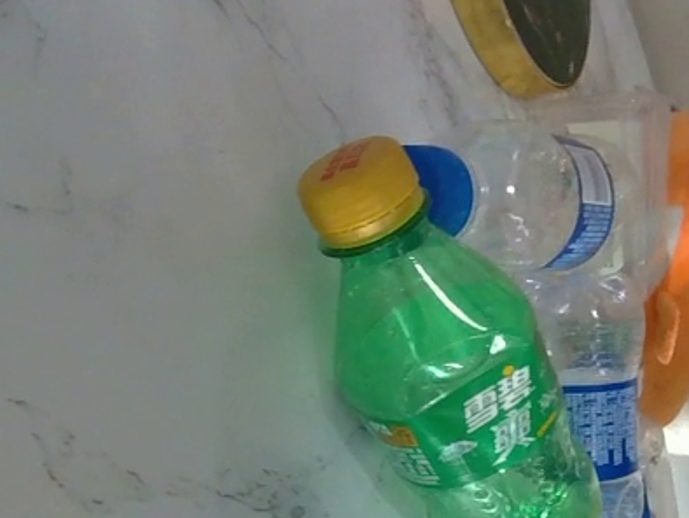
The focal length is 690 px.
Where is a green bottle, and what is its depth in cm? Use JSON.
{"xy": [460, 408], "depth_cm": 18.8}
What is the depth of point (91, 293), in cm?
14.5
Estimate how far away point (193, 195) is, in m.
0.169
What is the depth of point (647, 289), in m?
0.387
